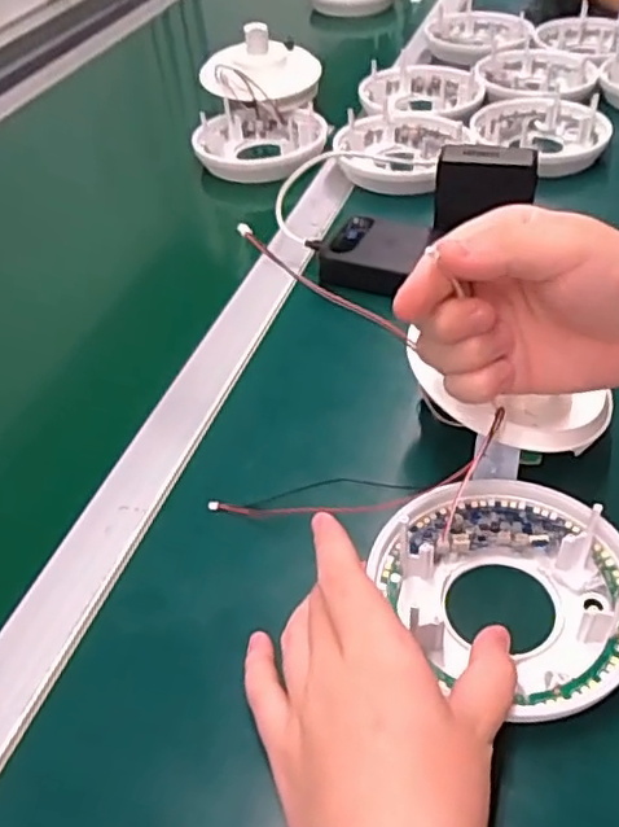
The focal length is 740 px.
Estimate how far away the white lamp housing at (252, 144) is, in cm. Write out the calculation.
Edge pixels: (190, 143), (327, 141)
Actual size ≈ 13.7 cm
Size in pixels = √((327 - 190)² + (143 - 141)²) = 137 px
Depth = focal length × actual size / size in pixels = 740 × 13.7 / 137 = 74.0 cm
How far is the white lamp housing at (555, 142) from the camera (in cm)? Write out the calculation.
Edge pixels: (470, 120), (606, 150)
Actual size ≈ 13.6 cm
Size in pixels = √((606 - 470)² + (150 - 120)²) = 139 px
Depth = focal length × actual size / size in pixels = 740 × 13.6 / 139 = 72.4 cm
